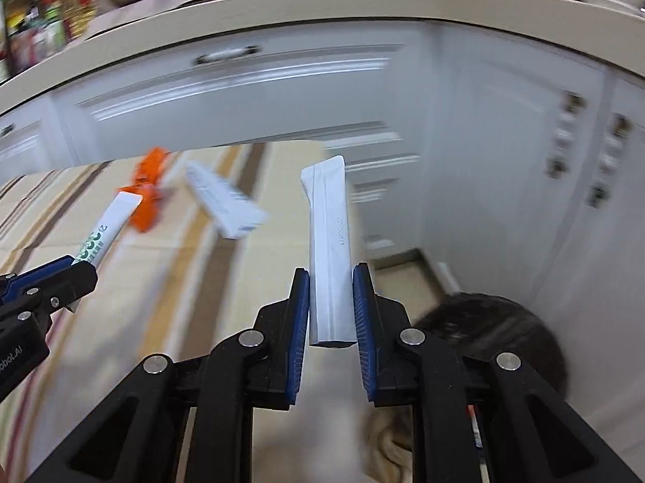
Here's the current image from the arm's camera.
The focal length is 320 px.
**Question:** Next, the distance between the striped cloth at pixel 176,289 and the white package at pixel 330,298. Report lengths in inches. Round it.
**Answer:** approx 6 inches

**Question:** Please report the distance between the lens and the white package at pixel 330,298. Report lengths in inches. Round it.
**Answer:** 5 inches, roughly.

